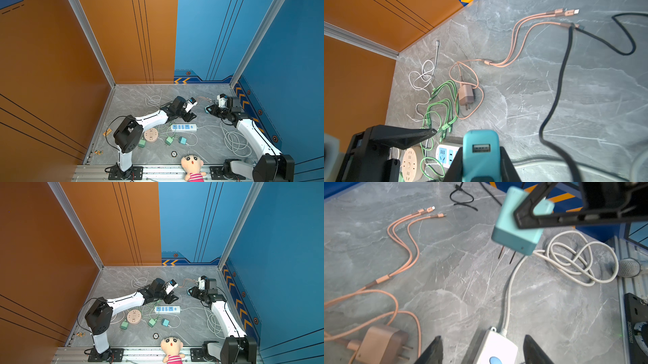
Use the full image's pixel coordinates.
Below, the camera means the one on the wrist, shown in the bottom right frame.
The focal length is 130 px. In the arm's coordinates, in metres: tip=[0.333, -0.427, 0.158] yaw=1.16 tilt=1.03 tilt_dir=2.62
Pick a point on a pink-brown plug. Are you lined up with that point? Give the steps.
Pink-brown plug: at (383, 345)
Where the gripper would land if lowered vertically: (469, 348)
Offset right in the picture ~ -0.115 m
Offset up in the picture ~ 0.001 m
Picture right, in the arm's axes = (cos(yaw), sin(yaw)) = (cos(1.16), sin(1.16)) = (0.399, 0.917)
Picture up, in the arm's axes = (-sin(yaw), cos(yaw)) = (-0.917, 0.399)
Move = offset right * picture right + offset up * picture up = -0.115 * (0.399, 0.917) + 0.001 * (-0.917, 0.399) = (-0.047, -0.105) m
Target = tip + move = (0.333, -0.427) + (-0.047, -0.105) = (0.286, -0.532) m
Length of the move = sqrt((-0.047)**2 + (-0.105)**2) = 0.115 m
Lined up (within 0.02 m)? 0.115 >= 0.02, so no
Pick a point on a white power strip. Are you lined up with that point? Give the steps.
White power strip: at (495, 353)
Where the gripper would land if lowered vertically: (469, 348)
Offset right in the picture ~ 0.038 m
Offset up in the picture ~ -0.006 m
Picture right, in the arm's axes = (cos(yaw), sin(yaw)) = (cos(1.16), sin(1.16)) = (0.399, 0.917)
Picture up, in the arm's axes = (-sin(yaw), cos(yaw)) = (-0.917, 0.399)
Move = offset right * picture right + offset up * picture up = 0.038 * (0.399, 0.917) + (-0.006) * (-0.917, 0.399) = (0.021, 0.032) m
Target = tip + move = (0.333, -0.427) + (0.021, 0.032) = (0.354, -0.395) m
Length of the move = sqrt(0.021**2 + 0.032**2) = 0.038 m
Lined up (within 0.02 m)? 0.038 >= 0.02, so no
